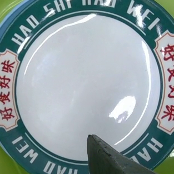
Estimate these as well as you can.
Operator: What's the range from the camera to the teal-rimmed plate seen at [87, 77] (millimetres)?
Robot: 251 millimetres.
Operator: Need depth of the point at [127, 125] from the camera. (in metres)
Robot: 0.24 metres.
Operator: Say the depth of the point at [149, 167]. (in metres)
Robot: 0.21 metres.
